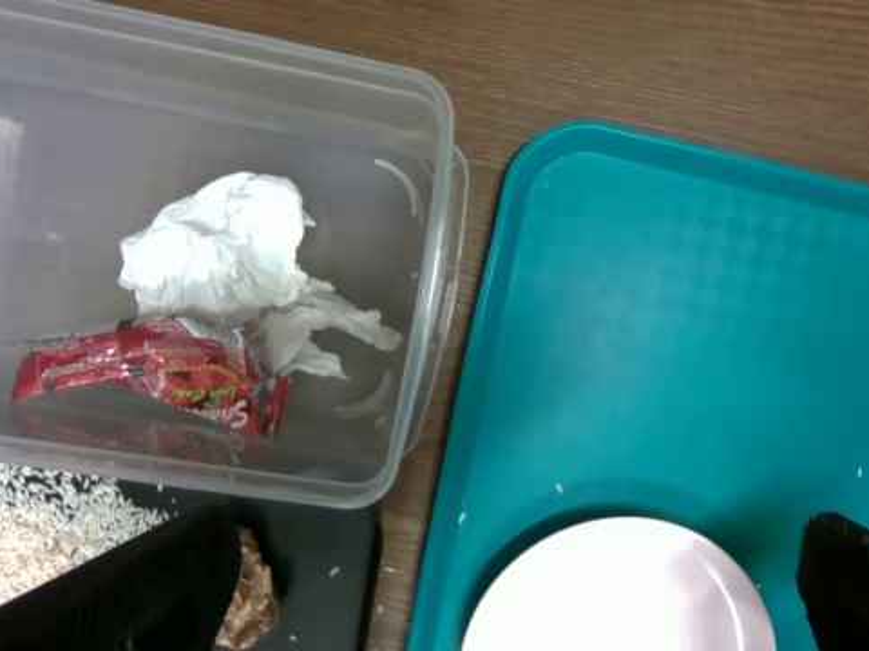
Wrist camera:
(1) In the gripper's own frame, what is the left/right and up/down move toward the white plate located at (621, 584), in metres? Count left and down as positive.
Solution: -0.062, 0.223
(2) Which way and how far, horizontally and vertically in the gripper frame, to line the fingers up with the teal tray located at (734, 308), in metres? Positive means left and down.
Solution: -0.130, 0.075
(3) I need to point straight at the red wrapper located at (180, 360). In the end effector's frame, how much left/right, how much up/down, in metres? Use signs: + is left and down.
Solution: 0.166, 0.069
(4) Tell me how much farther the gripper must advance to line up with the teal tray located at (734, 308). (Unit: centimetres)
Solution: 25.6
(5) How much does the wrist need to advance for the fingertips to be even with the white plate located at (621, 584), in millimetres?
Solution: 178
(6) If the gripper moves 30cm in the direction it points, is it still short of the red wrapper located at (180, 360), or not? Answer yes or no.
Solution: no
